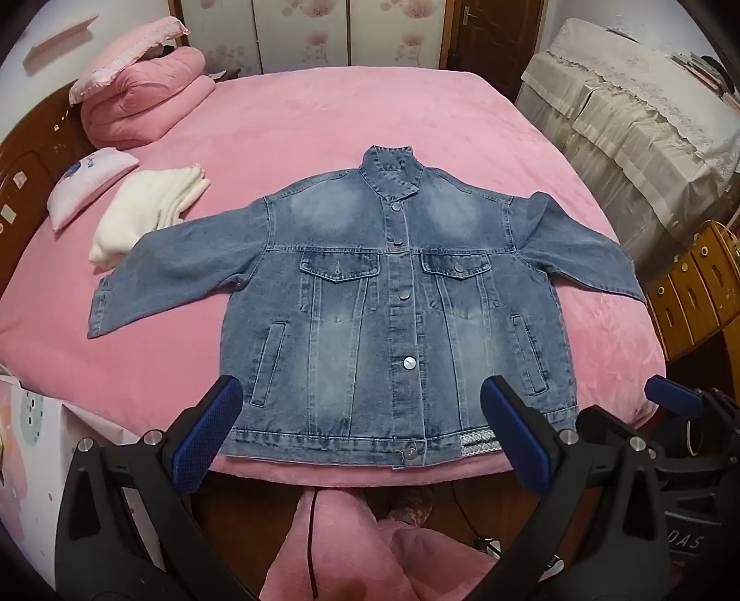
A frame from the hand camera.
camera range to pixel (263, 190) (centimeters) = 55.5
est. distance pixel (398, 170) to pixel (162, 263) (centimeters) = 52.0
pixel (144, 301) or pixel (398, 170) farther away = pixel (398, 170)
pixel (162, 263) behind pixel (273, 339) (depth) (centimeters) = 6.0
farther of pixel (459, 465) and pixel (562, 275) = pixel (562, 275)
